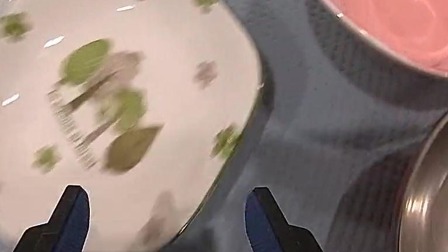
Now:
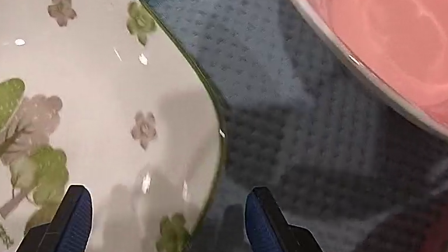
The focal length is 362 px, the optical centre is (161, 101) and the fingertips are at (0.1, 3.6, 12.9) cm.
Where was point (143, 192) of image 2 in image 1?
[203, 118]
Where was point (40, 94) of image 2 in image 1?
[125, 50]
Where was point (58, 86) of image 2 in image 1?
[139, 44]
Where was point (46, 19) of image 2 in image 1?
out of view
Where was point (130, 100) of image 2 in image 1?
[196, 54]
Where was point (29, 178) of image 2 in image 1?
[114, 111]
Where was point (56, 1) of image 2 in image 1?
out of view
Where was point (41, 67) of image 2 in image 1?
[124, 30]
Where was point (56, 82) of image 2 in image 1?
[137, 41]
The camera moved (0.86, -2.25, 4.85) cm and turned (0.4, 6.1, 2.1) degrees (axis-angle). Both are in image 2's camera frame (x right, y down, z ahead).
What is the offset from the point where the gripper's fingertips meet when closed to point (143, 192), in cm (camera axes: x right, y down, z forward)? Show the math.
Match in image 1: (203, 118)
Lens distortion: small
Corrected for the turn = (203, 118) rotated by (-0.4, -6.1, -2.1) degrees = (165, 120)
Shift in y = 120 - 192 = -72 px
Pixels from centre = 120 - 101 = 19 px
Depth = (focal length * move down - pixels from centre * move ahead) / shift = (362 * (-2.25) - 19 * 4.85) / (-72) = (-814.5 - 92.15) / (-72) = -906.65 / (-72) = 12.6 cm
Right of the camera = (x - centre x) * depth / focal length = (143 - 161) * 12.6 / 362 = -0.6 cm
Down from the camera = (y - centre y) * depth / focal length = (192 - 101) * 12.6 / 362 = 3.2 cm
Offset = (right, down, depth) - fingertips = (-0.6, 3.2, 12.6) - (0.1, 3.6, 12.9) = (-0.7, -0.4, -0.3) cm
Would the fingertips close on that exact spot? yes
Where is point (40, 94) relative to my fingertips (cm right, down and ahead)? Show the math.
Match in image 1: (125, 50)
Lens distortion: too large to triangulate
Depth ~ 15.3 cm
Right of the camera ~ -5.3 cm
Down from the camera ~ -0.3 cm
Offset = (right, down, depth) - fingertips = (-5.3, -0.3, 15.3) - (0.1, 3.6, 12.9) = (-5.4, -3.9, 2.4) cm
Would the fingertips close on that exact spot? no
